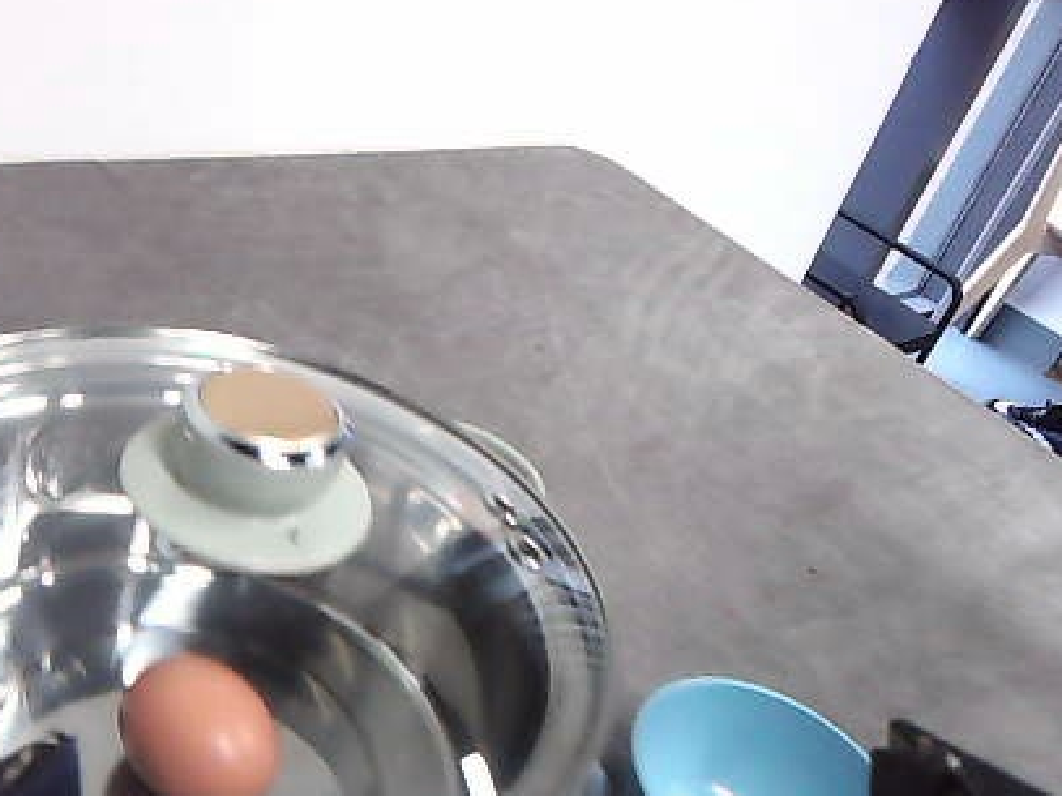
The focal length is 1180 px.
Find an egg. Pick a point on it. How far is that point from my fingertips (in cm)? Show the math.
Where the fingertips would meet: at (480, 765), depth ≈ 13.3 cm
Egg: at (197, 729), depth ≈ 36.5 cm
Forward = object depth − fingertip depth = 36.5 − 13.3 = 23.2 cm
Right of the fingertips ≈ -8.7 cm
Down from the fingertips ≈ 3.6 cm
Straight-line distance = √(forward² + right² + down²) = √(23.2² + (-8.7)² + 3.6²) = 25.0 cm
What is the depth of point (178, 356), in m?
0.43
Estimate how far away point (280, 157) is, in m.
0.94
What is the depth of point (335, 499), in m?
0.33
